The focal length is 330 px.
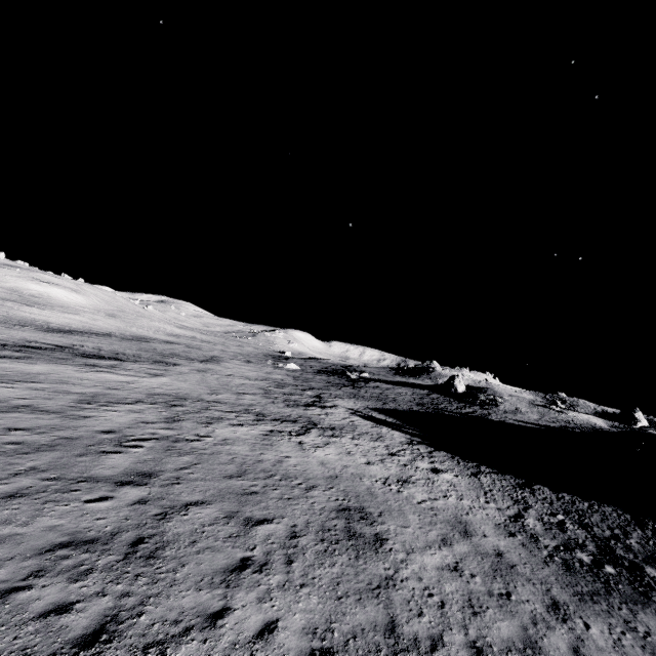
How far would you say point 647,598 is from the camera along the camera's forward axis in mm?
11969

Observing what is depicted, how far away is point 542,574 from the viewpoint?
12.1 meters

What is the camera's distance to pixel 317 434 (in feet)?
79.3

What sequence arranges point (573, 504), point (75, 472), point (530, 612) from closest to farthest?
point (530, 612) < point (75, 472) < point (573, 504)

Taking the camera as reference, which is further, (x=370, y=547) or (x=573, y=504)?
(x=573, y=504)

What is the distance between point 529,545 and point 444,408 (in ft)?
113

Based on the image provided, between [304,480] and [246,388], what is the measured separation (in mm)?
21607

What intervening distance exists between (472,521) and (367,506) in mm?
5279

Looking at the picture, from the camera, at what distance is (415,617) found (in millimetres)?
8469

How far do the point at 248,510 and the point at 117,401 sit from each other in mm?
13460

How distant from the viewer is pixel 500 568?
1184cm

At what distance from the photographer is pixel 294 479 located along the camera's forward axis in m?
15.2

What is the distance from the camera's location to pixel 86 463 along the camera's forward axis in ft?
39.3

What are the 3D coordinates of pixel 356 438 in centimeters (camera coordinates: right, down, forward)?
(222, 867, 2581)

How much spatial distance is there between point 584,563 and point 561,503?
6969 mm

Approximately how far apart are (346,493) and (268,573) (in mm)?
6859

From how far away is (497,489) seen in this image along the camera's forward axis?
20.5m

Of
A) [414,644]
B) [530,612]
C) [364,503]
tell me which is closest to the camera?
[414,644]

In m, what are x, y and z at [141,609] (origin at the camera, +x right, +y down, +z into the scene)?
(-3.86, 5.84, 6.80)

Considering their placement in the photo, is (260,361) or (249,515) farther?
(260,361)

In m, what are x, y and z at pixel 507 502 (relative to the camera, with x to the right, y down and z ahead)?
(10.26, 9.97, 18.70)

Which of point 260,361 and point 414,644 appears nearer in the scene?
point 414,644

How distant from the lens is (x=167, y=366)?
37.3 meters
